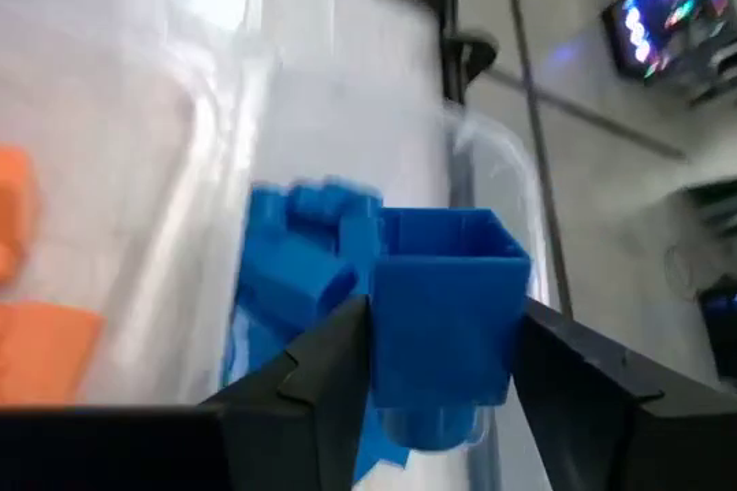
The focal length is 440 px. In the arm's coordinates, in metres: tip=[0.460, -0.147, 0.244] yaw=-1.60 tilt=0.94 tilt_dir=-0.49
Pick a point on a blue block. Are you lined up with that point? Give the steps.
Blue block: pixel (451, 271)
Going straight down, the gripper lands at: (433, 321)
Offset right in the image: about -0.013 m (as if seen from straight overhead; perspective puts the point's pixel right of the landing spot)
Offset up in the image: about 0.002 m
Image right, in the arm's axes = (cos(yaw), sin(yaw)) = (cos(-1.60), sin(-1.60)) = (-0.029, -1.000)
Image up, in the arm's axes = (-sin(yaw), cos(yaw)) = (1.000, -0.029)
Move = offset right * image right + offset up * image up = -0.013 * (-0.029, -1.000) + 0.002 * (1.000, -0.029) = (0.002, 0.013) m
New position = tip + move = (0.460, -0.147) + (0.002, 0.013) = (0.462, -0.134) m
Distance to move = sqrt(0.002^2 + 0.013^2) = 0.013 m
Lined up (within 0.02 m)? 0.013 < 0.02, so yes
